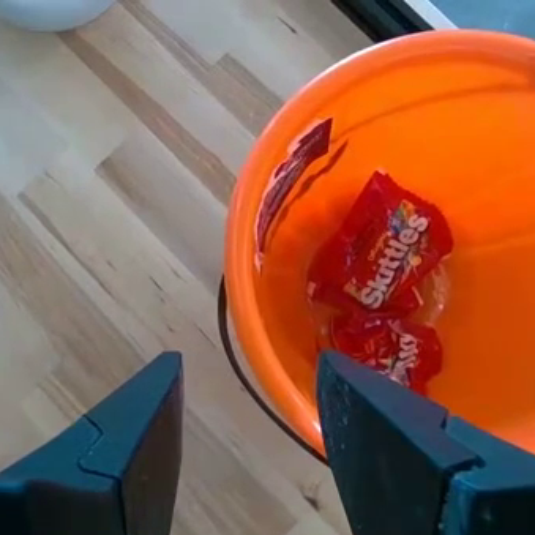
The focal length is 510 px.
**Question:** Suppose two copies of the orange bucket at column 499, row 119 slid sideways at the same speed in opposite directions. Which way, right or left, is the one that exits the photo first going?
[1] left
[2] right
**Answer:** 2

**Question:** Would shoving the smaller red packet at column 393, row 344 leftward bring it closer to the middle of the picture?
[1] no
[2] yes
**Answer:** 2

**Question:** For someone looking through this camera's viewfinder, is the orange bucket at column 499, row 119 on their left or right?
[1] right
[2] left
**Answer:** 1

**Question:** If someone accidentally deleted half the image and the smaller red packet at column 393, row 344 survived, which half went, left or right?
[1] right
[2] left
**Answer:** 2

